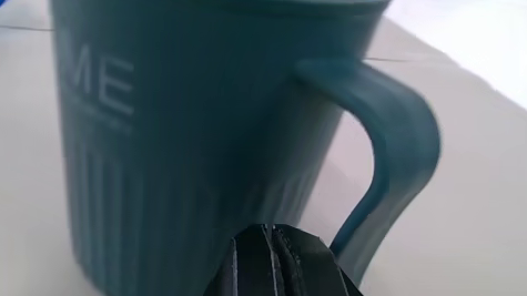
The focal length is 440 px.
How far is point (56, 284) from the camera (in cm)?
14.2
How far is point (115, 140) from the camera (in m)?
0.10
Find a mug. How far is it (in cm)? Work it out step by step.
Pixel: (188, 169)
Edges: (63, 137), (429, 108)
Span in the image = √((429 − 63)² + (137 − 108)²) = 367 px
Actual span ≈ 8.2 cm
Depth = focal length × actual span / span in the image = 440 × 8.2 / 367 = 9.8 cm
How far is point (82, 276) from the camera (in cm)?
14.5
